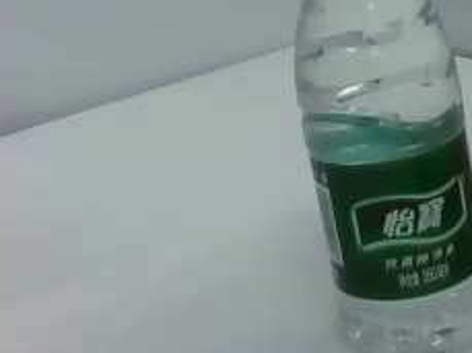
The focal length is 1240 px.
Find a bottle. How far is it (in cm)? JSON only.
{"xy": [376, 67], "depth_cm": 43.2}
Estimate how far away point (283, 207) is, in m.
0.637
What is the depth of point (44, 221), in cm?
67.8
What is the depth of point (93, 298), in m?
0.569
